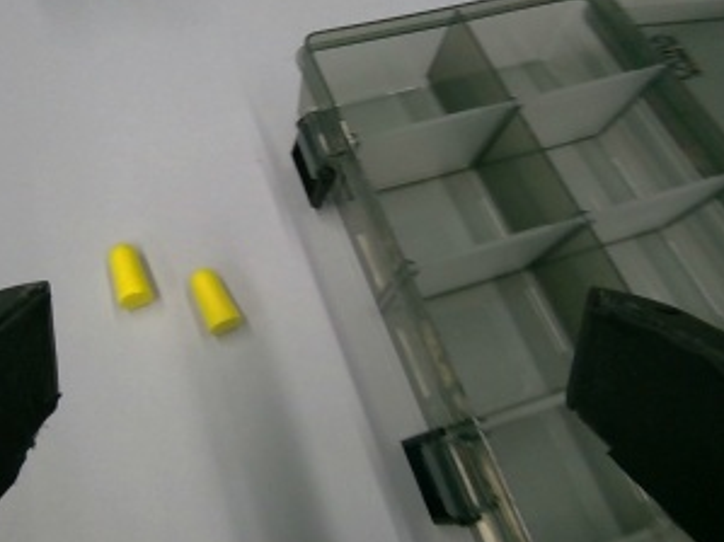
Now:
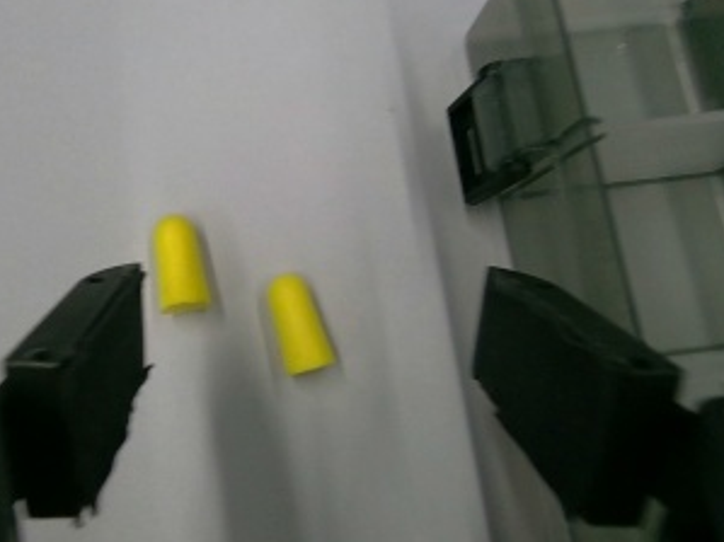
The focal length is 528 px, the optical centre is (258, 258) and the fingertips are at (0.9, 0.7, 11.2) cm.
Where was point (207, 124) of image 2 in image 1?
[137, 184]
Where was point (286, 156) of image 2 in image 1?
[193, 197]
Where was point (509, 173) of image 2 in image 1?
[323, 178]
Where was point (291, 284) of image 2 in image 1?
[205, 275]
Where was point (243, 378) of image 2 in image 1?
[181, 343]
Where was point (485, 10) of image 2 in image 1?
[300, 93]
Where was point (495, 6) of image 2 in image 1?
[301, 88]
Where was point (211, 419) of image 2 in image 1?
[162, 374]
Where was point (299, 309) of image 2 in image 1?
[211, 285]
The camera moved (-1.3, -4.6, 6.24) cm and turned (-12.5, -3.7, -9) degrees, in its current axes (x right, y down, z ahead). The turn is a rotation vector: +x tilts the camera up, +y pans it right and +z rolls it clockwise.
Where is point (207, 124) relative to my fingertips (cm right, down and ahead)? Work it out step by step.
Same point in image 1: (137, 184)
Lens distortion: small
Without the rotation = (137, 184) rotated by (12.5, 3.7, 9) degrees = (189, 46)
Shift in y = 46 − 124 = -78 px
Pixels from centre = 46 − 258 = -212 px
Depth = (focal length × move down − pixels from centre × move ahead) / shift = (528 × (-4.6) − (-212) × 6.24) / (-78) = (-2428.8 − (-1322.88)) / (-78) = -1105.92 / (-78) = 14.2 cm
Right of the camera = (x − centre x) × depth / focal length = (207 − 258) × 14.2 / 528 = -1.4 cm
Down from the camera = (y − centre y) × depth / focal length = (124 − 258) × 14.2 / 528 = -3.6 cm
From the fingertips = (right, down, depth) − fingertips = (-1.4, -3.6, 14.2) − (0.9, 0.7, 11.2) = (-2.3, -4.3, 3.0) cm
Is that point where the fingertips would close? no
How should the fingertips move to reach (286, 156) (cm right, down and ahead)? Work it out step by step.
Same point in image 1: (193, 197)
Lens distortion: small
Without the rotation = (193, 197) rotated by (12.5, 3.7, 9) degrees = (245, 69)
Shift in y = 69 − 156 = -87 px
Pixels from centre = 69 − 258 = -189 px
Depth = (focal length × move down − pixels from centre × move ahead) / shift = (528 × (-4.6) − (-189) × 6.24) / (-87) = (-2428.8 − (-1179.36)) / (-87) = -1249.44 / (-87) = 14.4 cm
Right of the camera = (x − centre x) × depth / focal length = (286 − 258) × 14.4 / 528 = 0.8 cm
Down from the camera = (y − centre y) × depth / focal length = (156 − 258) × 14.4 / 528 = -2.8 cm
From the fingertips = (right, down, depth) − fingertips = (0.8, -2.8, 14.4) − (0.9, 0.7, 11.2) = (-0.1, -3.5, 3.2) cm
Is that point where the fingertips would close? no
